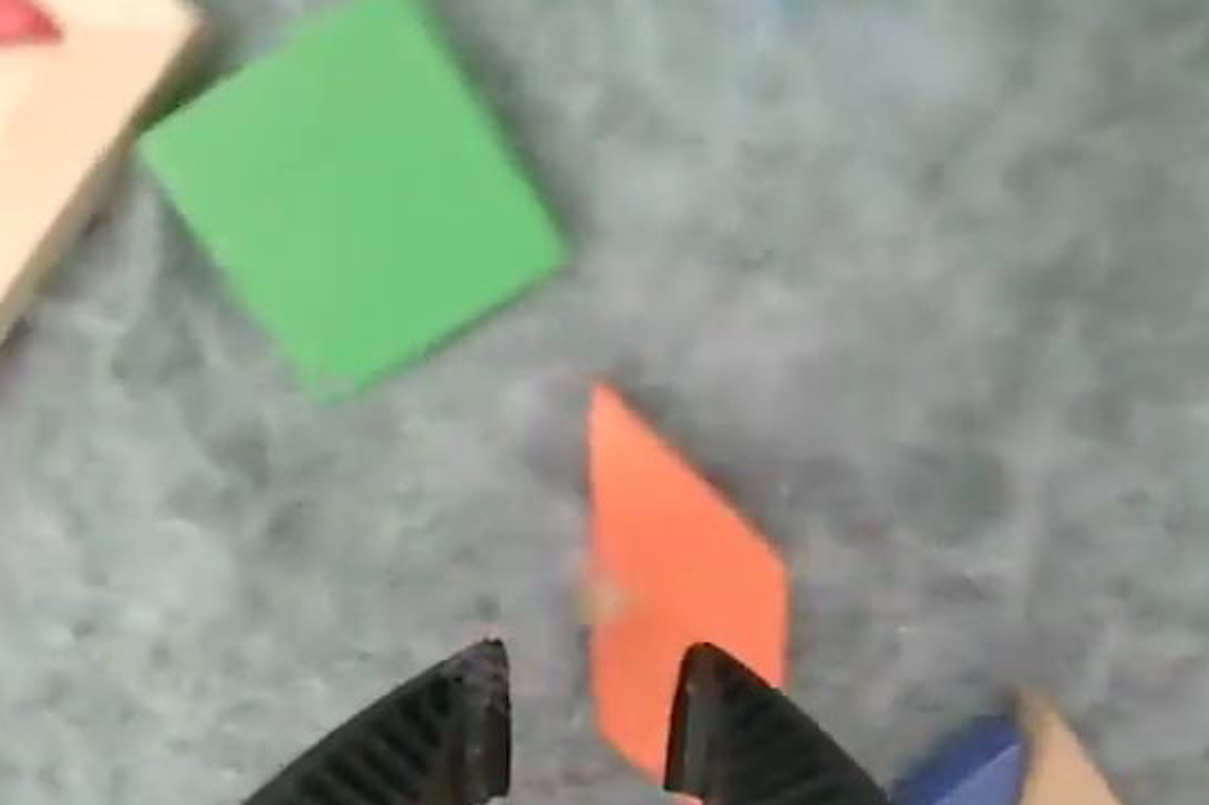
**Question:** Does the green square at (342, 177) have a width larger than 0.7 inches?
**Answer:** Yep.

